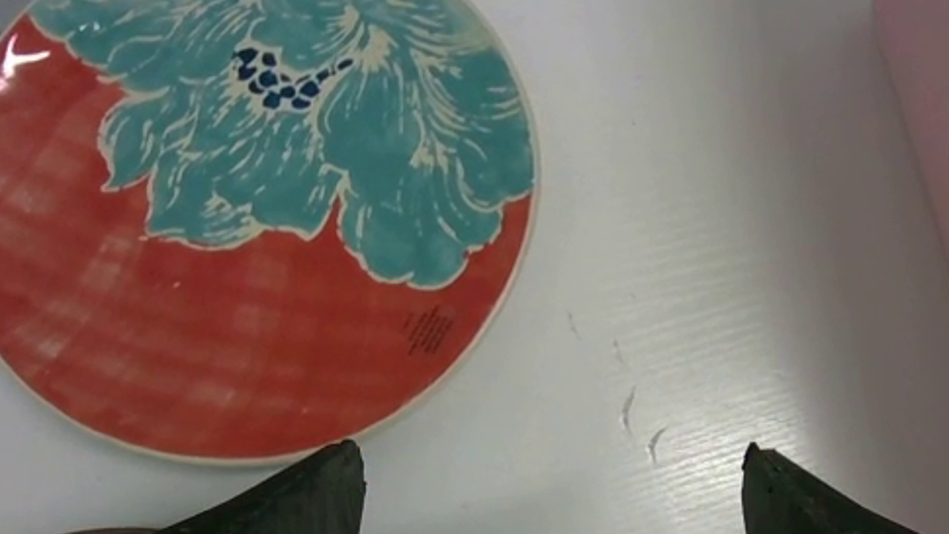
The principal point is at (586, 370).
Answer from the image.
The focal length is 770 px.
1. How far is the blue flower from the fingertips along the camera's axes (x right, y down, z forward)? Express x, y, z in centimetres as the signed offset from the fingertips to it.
[-10.8, -13.9, 15.5]
